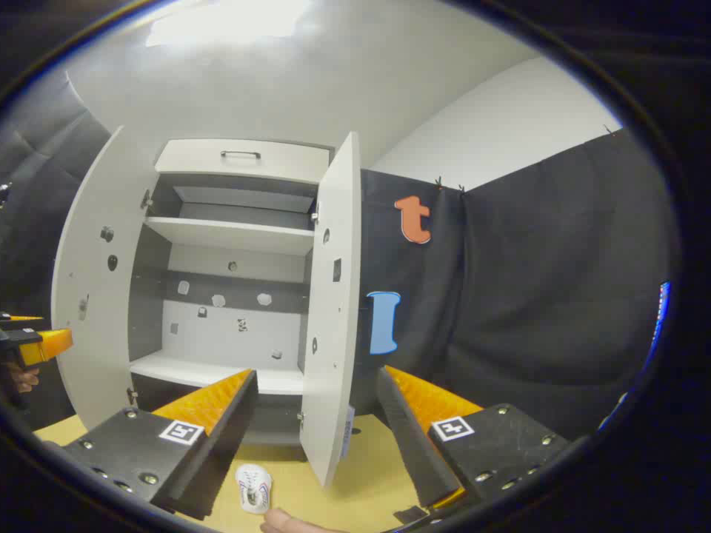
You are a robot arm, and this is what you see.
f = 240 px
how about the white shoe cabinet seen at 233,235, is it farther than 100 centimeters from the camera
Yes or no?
no
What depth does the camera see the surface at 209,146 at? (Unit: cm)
51 centimeters
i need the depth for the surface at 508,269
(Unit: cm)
94 centimeters
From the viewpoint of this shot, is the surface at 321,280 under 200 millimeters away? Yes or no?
no
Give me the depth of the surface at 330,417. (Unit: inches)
12 inches
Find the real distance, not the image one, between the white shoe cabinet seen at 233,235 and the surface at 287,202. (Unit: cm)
23 centimeters
